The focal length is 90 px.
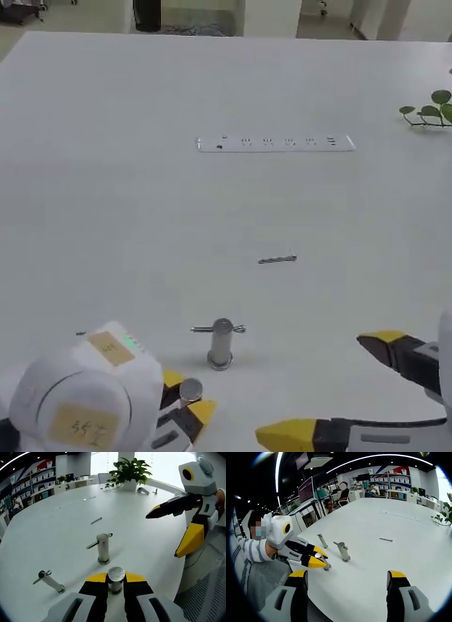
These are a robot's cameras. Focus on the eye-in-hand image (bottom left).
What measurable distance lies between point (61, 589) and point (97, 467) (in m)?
4.194

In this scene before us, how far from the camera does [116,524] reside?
289 millimetres

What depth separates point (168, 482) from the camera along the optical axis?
5.181 ft

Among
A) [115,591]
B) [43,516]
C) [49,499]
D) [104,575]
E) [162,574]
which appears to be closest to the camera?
[104,575]

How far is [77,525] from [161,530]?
0.958ft

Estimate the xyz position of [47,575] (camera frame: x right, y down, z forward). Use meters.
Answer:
(-0.089, 0.053, 0.086)

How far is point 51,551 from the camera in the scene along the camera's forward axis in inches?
7.29

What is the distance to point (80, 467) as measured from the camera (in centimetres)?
345.5

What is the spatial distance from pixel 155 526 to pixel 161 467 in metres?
2.364

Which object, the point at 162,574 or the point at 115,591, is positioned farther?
the point at 162,574

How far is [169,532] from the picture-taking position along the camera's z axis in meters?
0.270

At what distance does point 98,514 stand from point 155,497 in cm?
63.5

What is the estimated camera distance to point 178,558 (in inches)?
7.13

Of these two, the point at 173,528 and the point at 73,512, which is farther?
the point at 73,512

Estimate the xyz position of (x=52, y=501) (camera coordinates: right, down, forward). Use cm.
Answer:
(-47.3, -27.0, 52.2)

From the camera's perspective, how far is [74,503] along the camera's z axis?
0.443 metres

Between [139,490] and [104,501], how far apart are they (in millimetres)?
485

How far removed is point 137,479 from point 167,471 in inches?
71.76

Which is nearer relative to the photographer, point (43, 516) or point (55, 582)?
point (55, 582)

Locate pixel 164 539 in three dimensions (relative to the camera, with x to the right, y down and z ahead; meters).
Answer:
(0.158, 0.010, 0.237)

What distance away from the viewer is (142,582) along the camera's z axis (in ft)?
0.264

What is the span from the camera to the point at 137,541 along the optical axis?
0.748 feet

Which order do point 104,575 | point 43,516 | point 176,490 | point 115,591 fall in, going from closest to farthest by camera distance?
point 104,575, point 115,591, point 43,516, point 176,490
